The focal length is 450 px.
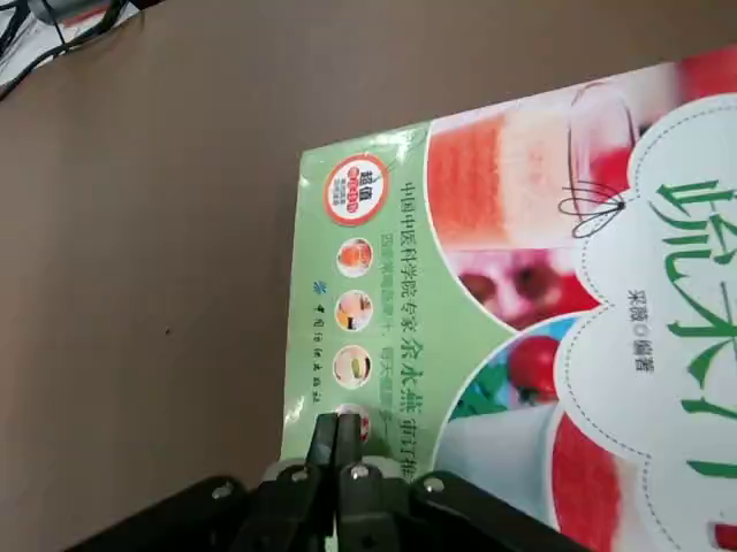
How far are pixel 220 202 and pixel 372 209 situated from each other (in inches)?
5.59

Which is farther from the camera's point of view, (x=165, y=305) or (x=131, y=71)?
(x=131, y=71)

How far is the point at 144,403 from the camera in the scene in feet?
0.902

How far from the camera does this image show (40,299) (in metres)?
0.348

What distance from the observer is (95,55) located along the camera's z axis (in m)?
0.407

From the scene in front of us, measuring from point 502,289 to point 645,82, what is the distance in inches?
3.45

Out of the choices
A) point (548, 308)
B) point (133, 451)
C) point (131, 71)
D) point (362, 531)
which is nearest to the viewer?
point (362, 531)

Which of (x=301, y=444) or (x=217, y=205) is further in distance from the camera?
(x=217, y=205)

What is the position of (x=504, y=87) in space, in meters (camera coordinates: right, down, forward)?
(0.069, -0.098, 0.228)

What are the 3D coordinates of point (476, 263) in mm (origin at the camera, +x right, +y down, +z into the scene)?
(39, -5, 164)

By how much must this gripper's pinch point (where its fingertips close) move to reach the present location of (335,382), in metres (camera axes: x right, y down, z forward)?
(-0.005, -0.012, 0.024)

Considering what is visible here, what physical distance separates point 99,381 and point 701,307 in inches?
13.01

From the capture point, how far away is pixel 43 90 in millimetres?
432

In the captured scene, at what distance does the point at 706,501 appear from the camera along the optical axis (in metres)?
0.119

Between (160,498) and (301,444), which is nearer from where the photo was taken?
(301,444)

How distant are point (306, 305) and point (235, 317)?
84mm

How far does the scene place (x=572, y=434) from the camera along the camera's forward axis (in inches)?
5.38

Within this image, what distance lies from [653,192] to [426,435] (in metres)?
0.111

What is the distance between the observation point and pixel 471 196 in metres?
0.172

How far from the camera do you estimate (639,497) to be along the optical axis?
126mm

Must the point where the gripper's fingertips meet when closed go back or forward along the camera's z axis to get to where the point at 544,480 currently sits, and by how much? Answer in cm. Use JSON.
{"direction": "back", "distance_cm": 1.8}

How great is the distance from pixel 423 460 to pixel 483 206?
0.095 metres

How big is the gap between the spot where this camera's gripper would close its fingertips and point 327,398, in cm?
2.7

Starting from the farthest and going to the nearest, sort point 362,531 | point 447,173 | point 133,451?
point 133,451 → point 447,173 → point 362,531

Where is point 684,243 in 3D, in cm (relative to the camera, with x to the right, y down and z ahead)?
(9.7, -1.1, 13.7)

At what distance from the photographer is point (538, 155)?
0.164 meters

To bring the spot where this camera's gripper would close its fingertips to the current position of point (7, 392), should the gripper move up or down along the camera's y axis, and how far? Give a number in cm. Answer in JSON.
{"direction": "down", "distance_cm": 3.2}
